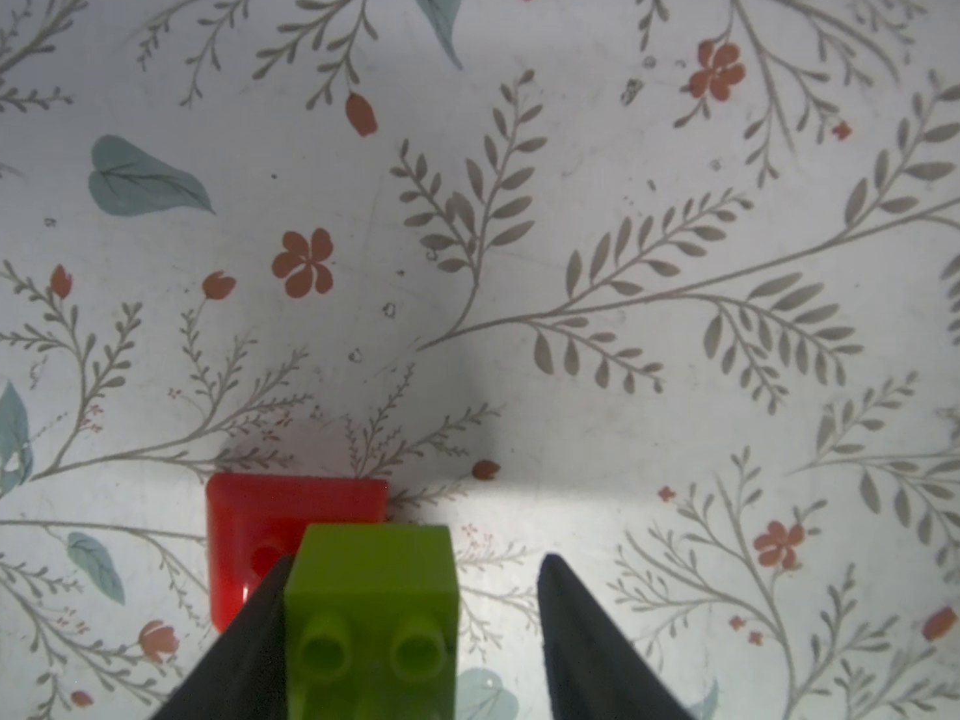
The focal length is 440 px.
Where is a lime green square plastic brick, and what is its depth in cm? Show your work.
Pixel: (371, 601)
Edge pixels: (285, 622), (457, 622)
Apparent size = 457 - 285 = 172 px
Real size ≈ 2.9 cm
Depth = focal length × real size / apparent size = 440 × 2.9 / 172 = 7.4 cm
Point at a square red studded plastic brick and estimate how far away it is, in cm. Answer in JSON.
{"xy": [263, 510], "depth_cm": 10.7}
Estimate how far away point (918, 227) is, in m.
0.106
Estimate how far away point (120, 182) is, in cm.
11.2
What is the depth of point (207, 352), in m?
0.116
